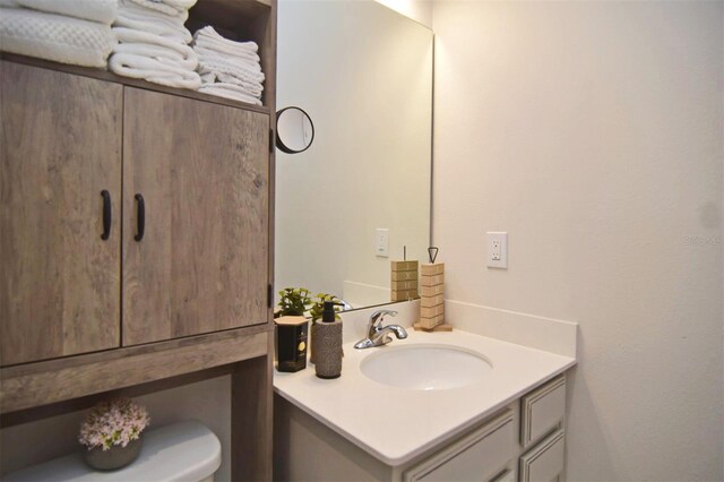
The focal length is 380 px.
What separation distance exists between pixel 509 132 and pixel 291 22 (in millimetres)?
850

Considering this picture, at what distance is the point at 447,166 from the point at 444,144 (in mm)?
100

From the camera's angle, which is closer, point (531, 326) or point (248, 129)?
point (248, 129)

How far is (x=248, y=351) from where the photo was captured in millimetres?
940

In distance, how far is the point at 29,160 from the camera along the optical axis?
659 millimetres

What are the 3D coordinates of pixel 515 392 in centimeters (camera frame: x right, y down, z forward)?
(40, 39, 99)

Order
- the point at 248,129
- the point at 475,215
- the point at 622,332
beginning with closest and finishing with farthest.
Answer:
the point at 248,129 → the point at 622,332 → the point at 475,215

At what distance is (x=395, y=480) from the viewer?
0.76 m

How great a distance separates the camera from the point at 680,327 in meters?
1.05

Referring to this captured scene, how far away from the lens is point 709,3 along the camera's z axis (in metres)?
1.01

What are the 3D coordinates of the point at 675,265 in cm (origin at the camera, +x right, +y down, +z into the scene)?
(87, 7, 106)

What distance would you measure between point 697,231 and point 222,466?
1499mm

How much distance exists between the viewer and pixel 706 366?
1.02 m

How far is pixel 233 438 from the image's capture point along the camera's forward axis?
114 cm

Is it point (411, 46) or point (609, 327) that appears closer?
point (609, 327)

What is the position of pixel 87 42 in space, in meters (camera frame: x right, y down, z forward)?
(-0.49, -0.35, 0.68)

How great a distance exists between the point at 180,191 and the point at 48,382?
42cm

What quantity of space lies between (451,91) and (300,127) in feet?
2.33

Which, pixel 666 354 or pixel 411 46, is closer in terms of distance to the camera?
pixel 666 354

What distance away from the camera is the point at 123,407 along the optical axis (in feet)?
2.77

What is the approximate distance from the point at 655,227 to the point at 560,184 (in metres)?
0.29

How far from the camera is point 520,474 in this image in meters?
1.07

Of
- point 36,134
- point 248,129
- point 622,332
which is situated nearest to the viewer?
point 36,134
